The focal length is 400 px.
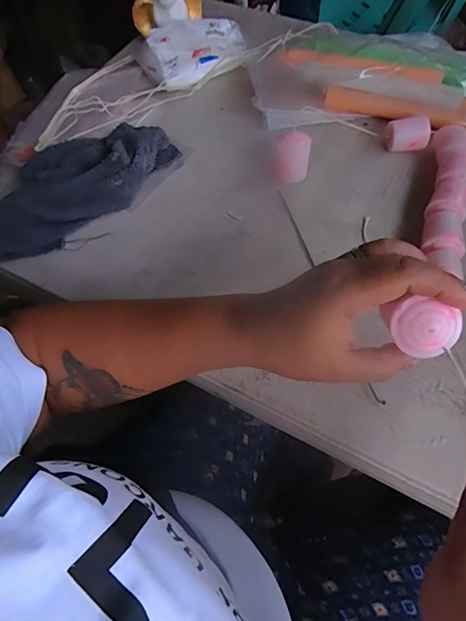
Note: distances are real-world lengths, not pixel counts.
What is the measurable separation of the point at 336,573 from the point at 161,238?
0.39 metres

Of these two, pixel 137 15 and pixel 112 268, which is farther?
pixel 137 15

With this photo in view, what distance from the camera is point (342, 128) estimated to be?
50.4cm

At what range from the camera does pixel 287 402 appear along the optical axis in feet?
1.11

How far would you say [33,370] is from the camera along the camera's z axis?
28.3 cm

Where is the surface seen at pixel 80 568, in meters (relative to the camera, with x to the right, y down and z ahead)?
(-0.068, 0.116, 0.177)

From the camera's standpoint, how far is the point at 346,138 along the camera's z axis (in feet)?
1.63

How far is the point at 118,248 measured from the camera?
0.43 metres

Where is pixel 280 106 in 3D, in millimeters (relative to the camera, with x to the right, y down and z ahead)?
(60, -259, 501)

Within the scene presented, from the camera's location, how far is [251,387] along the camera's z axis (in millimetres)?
345

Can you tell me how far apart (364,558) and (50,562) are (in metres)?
0.35

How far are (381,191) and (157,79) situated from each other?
343 mm

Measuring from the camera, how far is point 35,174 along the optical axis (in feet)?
1.46

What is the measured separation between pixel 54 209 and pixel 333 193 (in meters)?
0.31

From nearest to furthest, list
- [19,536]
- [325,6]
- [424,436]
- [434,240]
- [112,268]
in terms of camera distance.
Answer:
[19,536] < [424,436] < [434,240] < [112,268] < [325,6]

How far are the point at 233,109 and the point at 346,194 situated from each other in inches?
8.03

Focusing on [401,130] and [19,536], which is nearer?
[19,536]

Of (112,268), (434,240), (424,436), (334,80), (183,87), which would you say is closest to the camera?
(424,436)

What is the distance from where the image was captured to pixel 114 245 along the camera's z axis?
0.43 m

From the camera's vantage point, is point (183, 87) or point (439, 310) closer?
point (439, 310)

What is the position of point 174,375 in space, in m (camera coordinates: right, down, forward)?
(-0.043, 0.048, 0.294)

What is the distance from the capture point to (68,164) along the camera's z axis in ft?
1.44

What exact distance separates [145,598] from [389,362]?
0.18m
